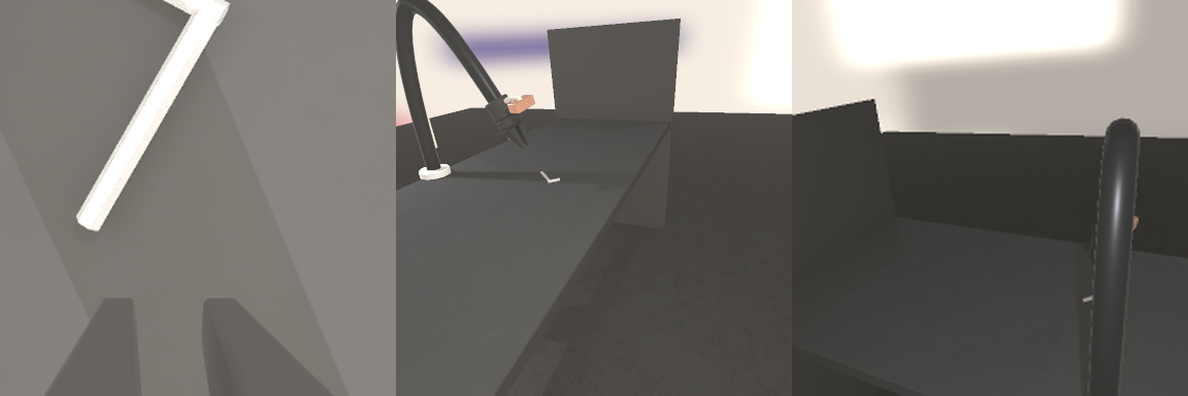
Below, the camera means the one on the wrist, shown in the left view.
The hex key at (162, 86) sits 19.8 centimeters from the camera.
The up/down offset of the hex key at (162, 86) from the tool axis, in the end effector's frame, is 1.2 centimeters up.
